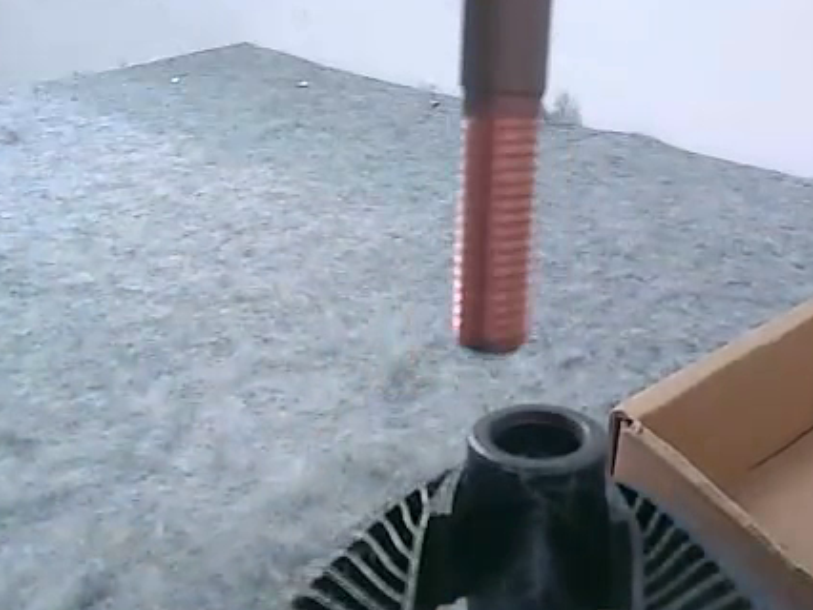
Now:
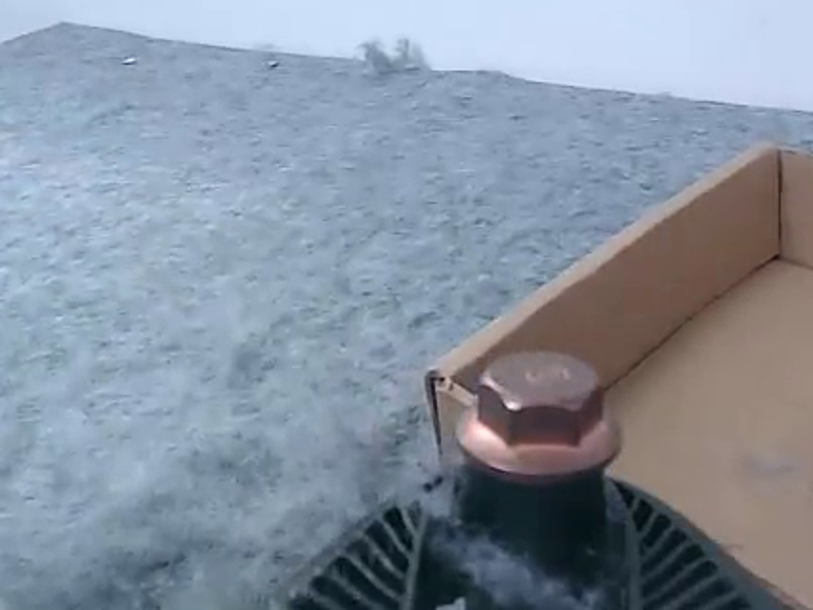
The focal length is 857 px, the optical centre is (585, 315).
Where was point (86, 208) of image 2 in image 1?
[256, 212]
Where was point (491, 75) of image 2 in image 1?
[643, 139]
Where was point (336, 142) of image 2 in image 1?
hidden
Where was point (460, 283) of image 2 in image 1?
[611, 333]
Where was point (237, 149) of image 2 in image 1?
[399, 177]
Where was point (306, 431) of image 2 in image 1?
[456, 454]
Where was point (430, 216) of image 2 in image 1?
[582, 264]
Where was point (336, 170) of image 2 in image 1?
hidden
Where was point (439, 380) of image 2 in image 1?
[627, 421]
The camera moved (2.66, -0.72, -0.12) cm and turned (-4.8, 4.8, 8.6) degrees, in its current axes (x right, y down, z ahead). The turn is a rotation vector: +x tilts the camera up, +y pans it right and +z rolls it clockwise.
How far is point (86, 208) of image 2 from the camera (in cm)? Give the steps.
Match in image 1: (256, 212)
Lens distortion: small
Without the rotation = (256, 212) rotated by (4.8, -4.8, -8.6) degrees = (148, 192)
Parallax in x = 148 - 86 = 62 px
Pixels from centre = 148 - 585 = -437 px
Depth = (focal length · move right - pixels from centre · move ahead) / parallax = (857 · 2.66 - (-437) · (-0.12)) / 62 = (2279.62 - 52.44) / 62 = 2227.18 / 62 = 35.9 cm
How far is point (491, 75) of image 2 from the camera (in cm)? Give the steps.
Match in image 1: (643, 139)
Lens distortion: small
Without the rotation = (643, 139) rotated by (4.8, -4.8, -8.6) degrees = (539, 62)
Parallax in x = 539 - 491 = 48 px
Pixels from centre = 539 - 585 = -46 px
Depth = (focal length · move right - pixels from centre · move ahead) / parallax = (857 · 2.66 - (-46) · (-0.12)) / 48 = (2279.62 - 5.52) / 48 = 2274.1 / 48 = 47.4 cm
